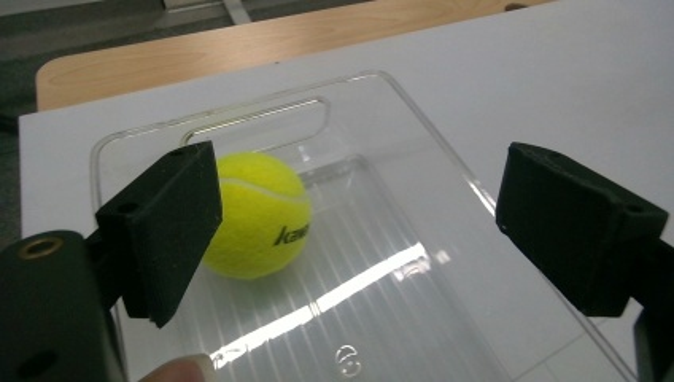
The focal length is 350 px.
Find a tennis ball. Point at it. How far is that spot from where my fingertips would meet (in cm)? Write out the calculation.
Where the fingertips would meet: pixel (352, 176), depth ~ 10.8 cm
Tennis ball: pixel (258, 239), depth ~ 15.8 cm
Forward = object depth - fingertip depth = 15.8 - 10.8 = 5.0 cm
Right of the fingertips ~ -4.1 cm
Down from the fingertips ~ 2.7 cm
Straight-line distance = sqrt(forward**2 + right**2 + down**2) = sqrt(5.0**2 + (-4.1)**2 + 2.7**2) = 7.0 cm
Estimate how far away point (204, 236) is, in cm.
8.8
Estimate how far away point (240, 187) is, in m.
0.157
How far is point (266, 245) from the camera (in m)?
0.161
